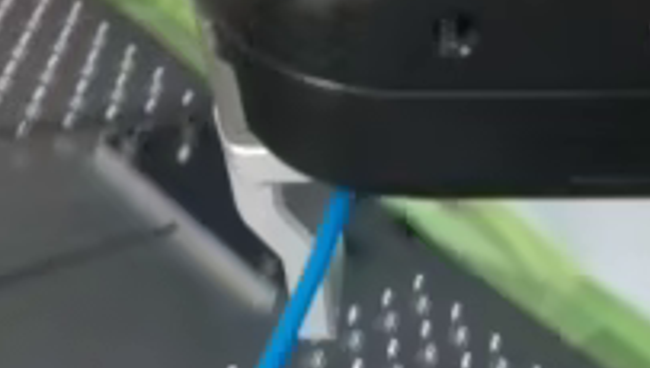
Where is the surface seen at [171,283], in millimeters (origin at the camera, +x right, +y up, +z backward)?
(-52, -34, -339)

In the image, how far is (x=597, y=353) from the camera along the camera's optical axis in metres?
0.371

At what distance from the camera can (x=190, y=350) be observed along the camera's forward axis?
31.4cm

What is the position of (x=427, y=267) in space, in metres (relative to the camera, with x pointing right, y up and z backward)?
(0.041, -0.033, -0.390)

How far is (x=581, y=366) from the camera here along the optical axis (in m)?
0.362

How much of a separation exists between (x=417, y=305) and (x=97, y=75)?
0.178 metres

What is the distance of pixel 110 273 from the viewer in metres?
0.334

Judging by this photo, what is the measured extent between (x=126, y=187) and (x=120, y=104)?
61 millimetres

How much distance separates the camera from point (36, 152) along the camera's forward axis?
381mm

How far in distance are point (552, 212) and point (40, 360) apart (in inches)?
9.96

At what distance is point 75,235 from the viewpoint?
0.347m

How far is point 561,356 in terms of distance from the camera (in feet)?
1.195

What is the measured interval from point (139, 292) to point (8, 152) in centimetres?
8.5

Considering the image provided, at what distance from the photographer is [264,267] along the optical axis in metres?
0.354

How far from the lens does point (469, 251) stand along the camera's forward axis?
407 millimetres

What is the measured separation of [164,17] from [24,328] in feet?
0.784

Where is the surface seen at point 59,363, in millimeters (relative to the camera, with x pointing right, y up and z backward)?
(-78, -53, -295)
